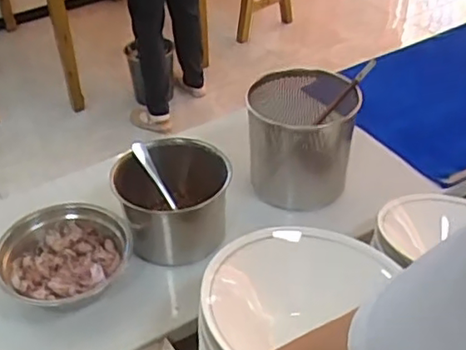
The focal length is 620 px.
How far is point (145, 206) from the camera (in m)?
0.770
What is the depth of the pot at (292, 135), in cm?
89.5
